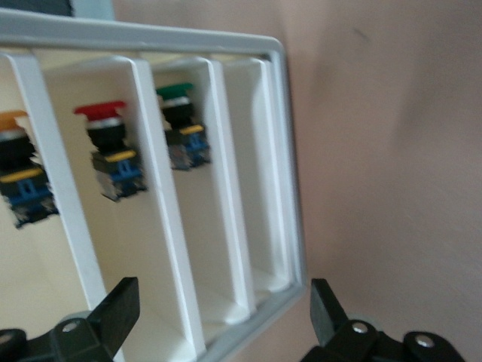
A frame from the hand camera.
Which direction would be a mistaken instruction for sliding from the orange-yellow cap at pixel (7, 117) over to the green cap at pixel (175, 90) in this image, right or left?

Left

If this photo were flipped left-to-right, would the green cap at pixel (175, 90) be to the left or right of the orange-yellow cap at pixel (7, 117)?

Left

